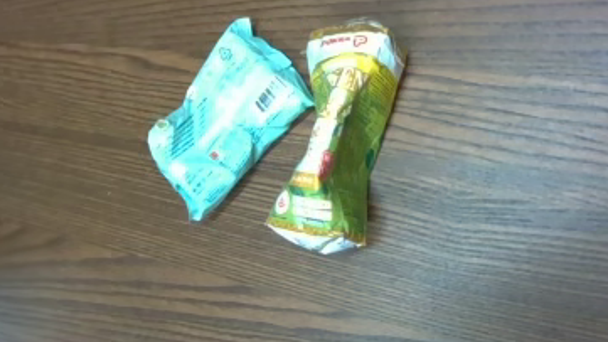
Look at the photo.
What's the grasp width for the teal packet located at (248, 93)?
It measures about 7.2 cm.
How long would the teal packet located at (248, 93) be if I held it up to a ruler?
around 11.6 cm
